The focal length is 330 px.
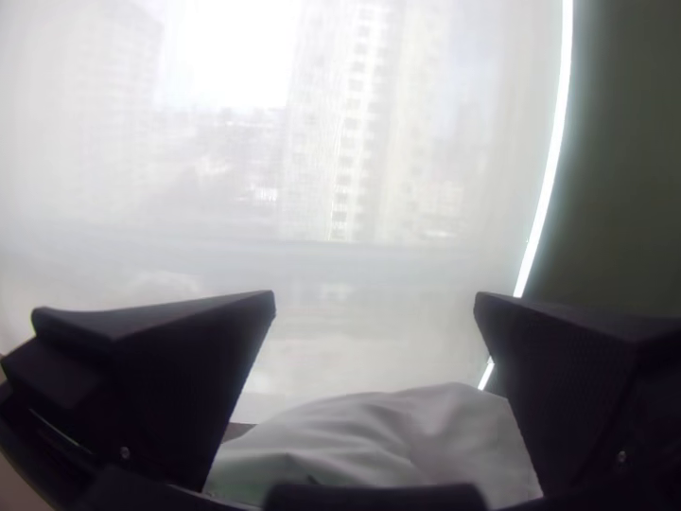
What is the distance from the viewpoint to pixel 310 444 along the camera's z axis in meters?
0.24

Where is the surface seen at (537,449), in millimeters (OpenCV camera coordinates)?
(49, 53, 63)

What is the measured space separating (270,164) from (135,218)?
0.838 feet

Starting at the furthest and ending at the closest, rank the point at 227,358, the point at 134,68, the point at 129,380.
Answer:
the point at 134,68 > the point at 227,358 > the point at 129,380

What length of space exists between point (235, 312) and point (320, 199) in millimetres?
421

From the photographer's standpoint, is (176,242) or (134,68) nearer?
(134,68)

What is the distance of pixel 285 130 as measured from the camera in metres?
0.44

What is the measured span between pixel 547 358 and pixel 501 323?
21 millimetres

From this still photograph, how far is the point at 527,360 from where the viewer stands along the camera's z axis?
7.2 centimetres

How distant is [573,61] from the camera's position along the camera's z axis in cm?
40.6

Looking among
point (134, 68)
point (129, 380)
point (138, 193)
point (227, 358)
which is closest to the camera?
point (129, 380)

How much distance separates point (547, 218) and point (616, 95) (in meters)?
0.28

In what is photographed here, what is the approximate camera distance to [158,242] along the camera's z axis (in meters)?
0.49

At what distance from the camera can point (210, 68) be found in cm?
38.6

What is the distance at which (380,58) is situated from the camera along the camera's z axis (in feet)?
1.33

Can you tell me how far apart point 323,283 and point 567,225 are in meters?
0.46

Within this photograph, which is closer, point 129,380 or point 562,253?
point 129,380

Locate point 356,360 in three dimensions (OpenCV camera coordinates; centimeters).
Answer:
(2.7, 21.0, 62.7)

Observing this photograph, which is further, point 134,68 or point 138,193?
point 138,193

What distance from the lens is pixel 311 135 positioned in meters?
0.45

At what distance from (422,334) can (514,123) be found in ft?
1.43

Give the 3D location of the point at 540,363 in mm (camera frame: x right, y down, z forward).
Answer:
(48, 28, 66)

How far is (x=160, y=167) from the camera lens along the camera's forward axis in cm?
43.8
